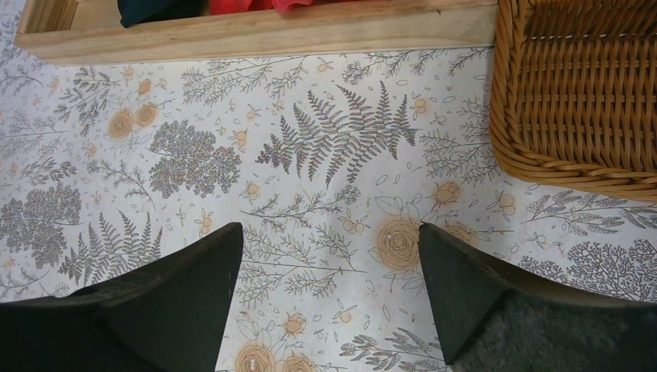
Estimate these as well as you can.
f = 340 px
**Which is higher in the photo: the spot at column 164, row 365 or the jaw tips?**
The jaw tips.

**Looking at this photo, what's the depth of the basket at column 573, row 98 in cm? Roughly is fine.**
25 centimetres.

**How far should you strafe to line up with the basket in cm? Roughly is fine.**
Right: 18 centimetres.

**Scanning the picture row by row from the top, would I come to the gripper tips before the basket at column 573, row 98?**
No.

